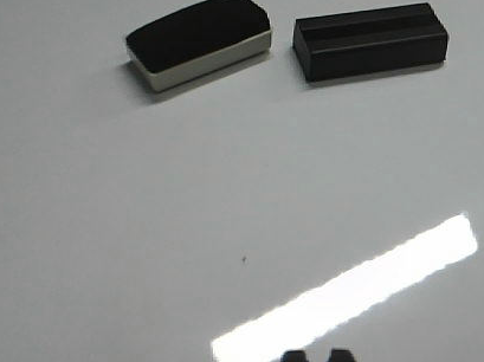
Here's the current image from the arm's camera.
What's the black marker holder at pixel (x=370, y=40)'s width, in centimetres? Number only. Answer: 5.4
Would the eraser at pixel (x=199, y=40) go between two walls 14 cm apart? Answer: yes
how long the black marker holder at pixel (x=370, y=40) is, in centimetres? Number only. Answer: 12.7
What depth would a depth sensor at the camera report for the board at pixel (x=470, y=107), in centimetres? Number only. Answer: 47.8
